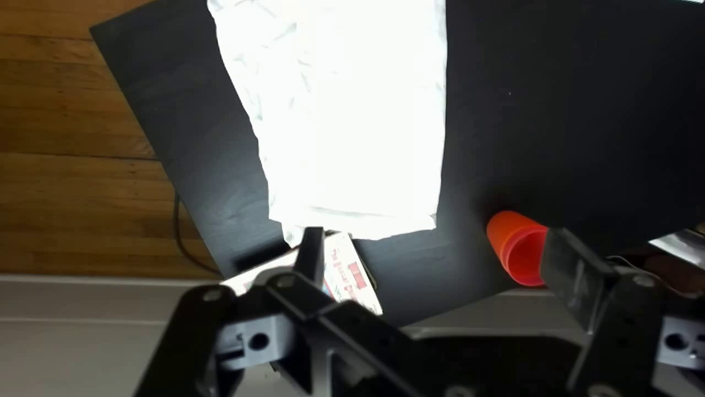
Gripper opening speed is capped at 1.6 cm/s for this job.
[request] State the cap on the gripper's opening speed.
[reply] The gripper's opening speed is capped at 1.6 cm/s.
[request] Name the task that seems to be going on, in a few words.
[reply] Possibly handling items on a table
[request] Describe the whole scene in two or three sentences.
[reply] A black surface holds a bright white, cloth-like item, with a red-orange cup lying on its side and a white printed item near the bottom edge. Dark gripper parts fill the lower part of the view. Wooden flooring and a pale baseboard show at the left.
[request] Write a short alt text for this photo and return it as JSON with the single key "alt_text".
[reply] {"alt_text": "View past black gripper fingers of a dark tabletop with a white cloth-like item, a red-orange cup and a white box with printing on it"}
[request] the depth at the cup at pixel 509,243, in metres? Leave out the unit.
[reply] 0.52
